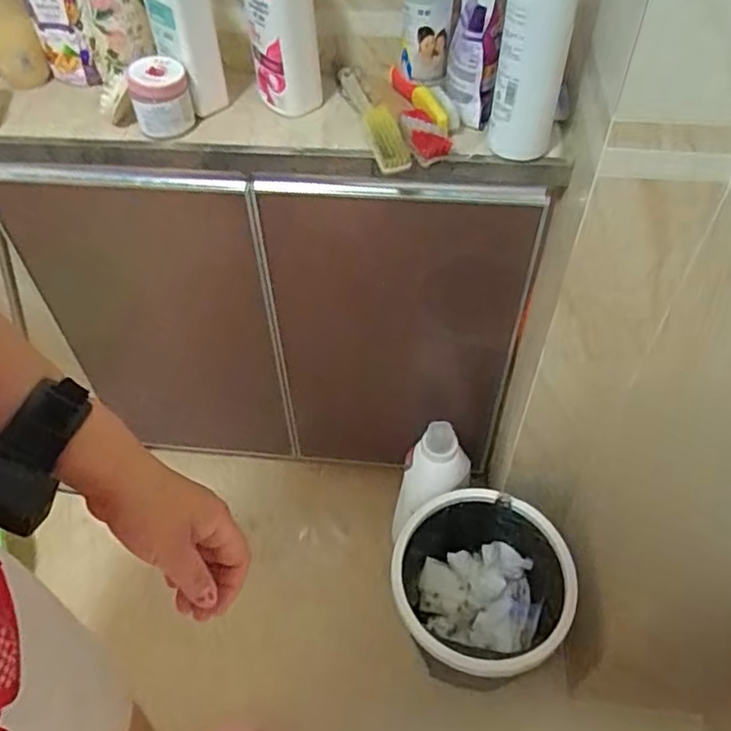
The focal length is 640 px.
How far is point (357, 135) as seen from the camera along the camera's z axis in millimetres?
774

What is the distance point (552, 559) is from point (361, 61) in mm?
807

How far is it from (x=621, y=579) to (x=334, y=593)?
0.56m

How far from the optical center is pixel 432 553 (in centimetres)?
110.2

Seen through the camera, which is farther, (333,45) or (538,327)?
(538,327)

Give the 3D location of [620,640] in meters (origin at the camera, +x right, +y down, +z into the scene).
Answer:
(0.408, 0.438, 1.048)

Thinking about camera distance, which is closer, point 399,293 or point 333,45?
point 333,45

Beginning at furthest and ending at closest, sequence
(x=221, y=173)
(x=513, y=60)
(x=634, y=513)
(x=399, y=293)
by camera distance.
(x=399, y=293), (x=634, y=513), (x=221, y=173), (x=513, y=60)

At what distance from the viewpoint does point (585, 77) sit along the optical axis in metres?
0.71

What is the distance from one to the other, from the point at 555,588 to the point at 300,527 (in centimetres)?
55.2

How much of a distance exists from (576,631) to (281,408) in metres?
0.65

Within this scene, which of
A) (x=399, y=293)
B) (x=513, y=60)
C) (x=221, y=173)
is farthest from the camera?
(x=399, y=293)

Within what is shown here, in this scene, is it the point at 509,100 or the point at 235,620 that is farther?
the point at 235,620

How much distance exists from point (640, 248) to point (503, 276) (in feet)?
1.30

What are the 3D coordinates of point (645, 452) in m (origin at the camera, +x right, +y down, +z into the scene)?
(0.408, 0.125, 0.938)

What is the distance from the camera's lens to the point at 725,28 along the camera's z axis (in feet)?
1.84

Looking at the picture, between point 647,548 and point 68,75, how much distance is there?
109.8 centimetres

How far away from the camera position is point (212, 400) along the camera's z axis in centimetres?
127.7

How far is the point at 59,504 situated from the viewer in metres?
1.26

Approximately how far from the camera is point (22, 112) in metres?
0.87

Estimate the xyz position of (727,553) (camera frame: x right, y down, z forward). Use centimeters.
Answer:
(49.1, 25.4, 88.3)

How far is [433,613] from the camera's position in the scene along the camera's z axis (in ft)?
3.63

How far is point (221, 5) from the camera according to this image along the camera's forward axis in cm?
84.8
